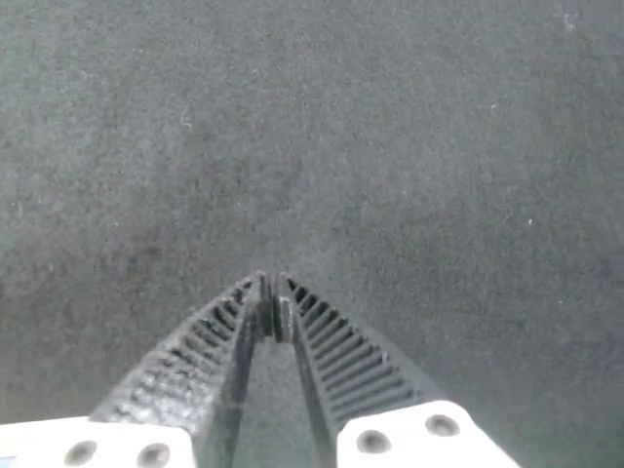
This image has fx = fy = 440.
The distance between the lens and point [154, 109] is 0.192 metres.
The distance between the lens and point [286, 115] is 0.188 metres.
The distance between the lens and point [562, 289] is 0.169 metres.
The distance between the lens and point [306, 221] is 0.179 metres.
